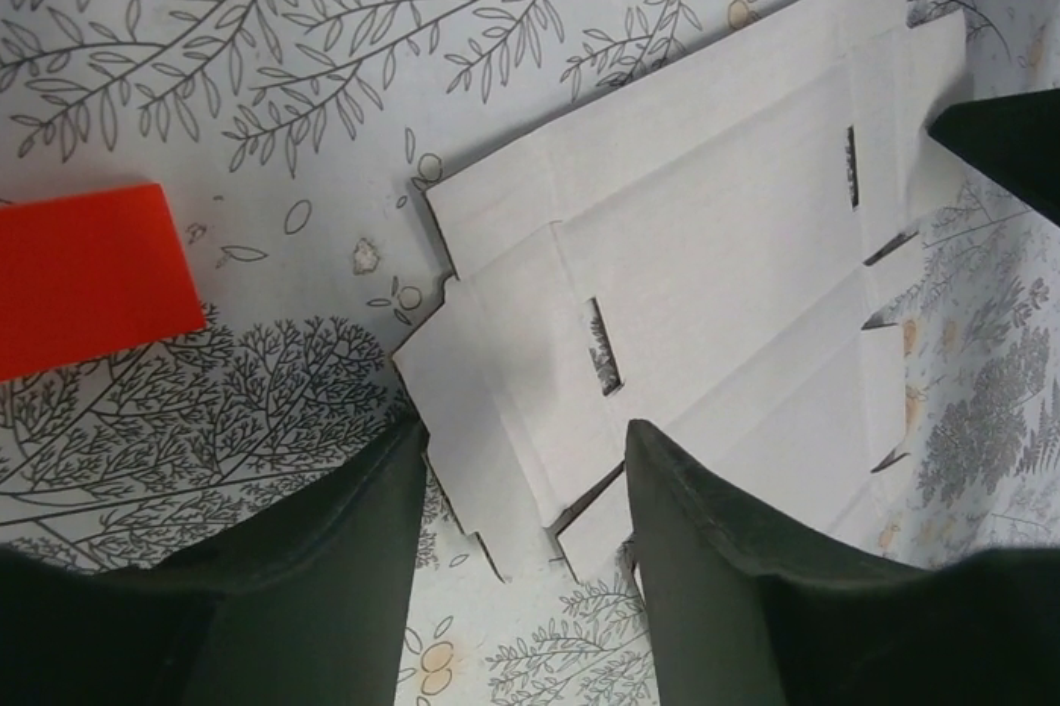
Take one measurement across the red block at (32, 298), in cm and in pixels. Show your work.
Actual span: about 2.4 cm
Endpoints: (8, 206), (50, 367)
Span in the image = sqrt((50 - 8)^2 + (367 - 206)^2) = 166 px
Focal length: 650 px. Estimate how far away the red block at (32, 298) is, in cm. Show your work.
Depth = focal length * actual span / span in the image = 650 * 2.4 / 166 = 9.4 cm
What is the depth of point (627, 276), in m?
0.177
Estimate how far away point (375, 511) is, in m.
0.098
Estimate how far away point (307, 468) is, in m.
0.140
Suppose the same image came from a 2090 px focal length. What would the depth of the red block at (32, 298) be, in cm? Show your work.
Depth = focal length * actual span / span in the image = 2090 * 2.4 / 166 = 30.2 cm
